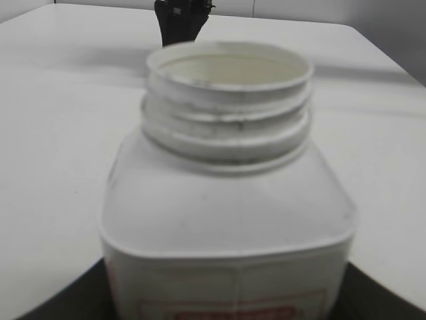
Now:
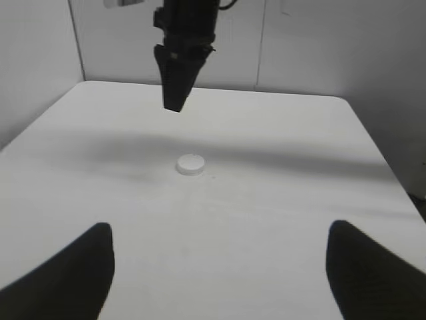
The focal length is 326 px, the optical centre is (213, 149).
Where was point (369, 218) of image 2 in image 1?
[384, 111]
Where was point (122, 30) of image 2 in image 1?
out of view
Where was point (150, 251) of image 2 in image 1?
[106, 138]
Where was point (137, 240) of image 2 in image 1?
[89, 128]
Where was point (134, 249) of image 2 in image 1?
[84, 136]
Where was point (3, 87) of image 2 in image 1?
out of view
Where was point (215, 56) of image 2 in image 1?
out of view
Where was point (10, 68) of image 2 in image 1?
out of view
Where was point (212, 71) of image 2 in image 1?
out of view
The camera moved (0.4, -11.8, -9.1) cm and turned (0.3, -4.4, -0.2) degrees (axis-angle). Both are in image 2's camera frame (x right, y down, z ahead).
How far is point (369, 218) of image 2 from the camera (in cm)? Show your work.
Same point in image 1: (384, 111)
Lens distortion: small
With the camera's turn undone = (384, 111) rotated by (-0.3, 4.4, 0.2) degrees = (417, 112)
Shift in y = 112 - 218 = -106 px
Pixels from centre = 112 - 149 = -37 px
Depth = (focal length * move down - pixels from centre * move ahead) / shift = (326 * (-11.8) - (-37) * (-9.1)) / (-106) = (-3846.8 - 336.7) / (-106) = -4183.5 / (-106) = 39.5 cm
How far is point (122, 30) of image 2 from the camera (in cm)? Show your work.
Same point in image 1: out of view, so can't triangulate
Depth by eye: about 68.7 cm
